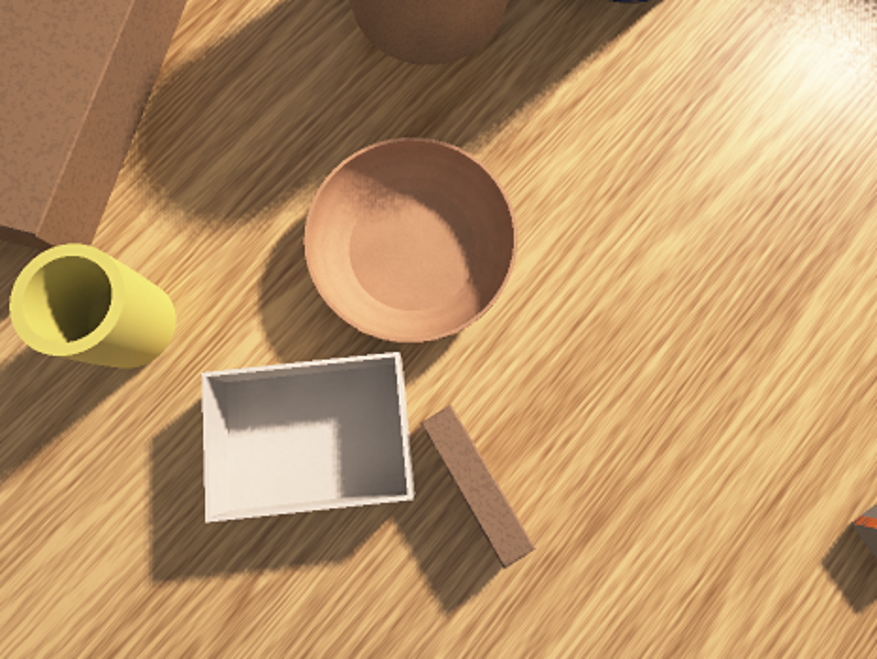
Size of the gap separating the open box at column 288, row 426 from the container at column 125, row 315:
2.6 cm
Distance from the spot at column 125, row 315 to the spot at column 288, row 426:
7.6 cm
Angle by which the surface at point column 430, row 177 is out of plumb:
58 degrees
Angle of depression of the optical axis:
81 degrees
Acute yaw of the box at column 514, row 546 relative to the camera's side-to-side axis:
59 degrees
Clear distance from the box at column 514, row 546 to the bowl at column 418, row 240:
2.5 cm
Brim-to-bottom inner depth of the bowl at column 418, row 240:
1.8 cm
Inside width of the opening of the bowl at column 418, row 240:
8.0 cm
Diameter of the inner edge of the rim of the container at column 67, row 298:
3.0 cm
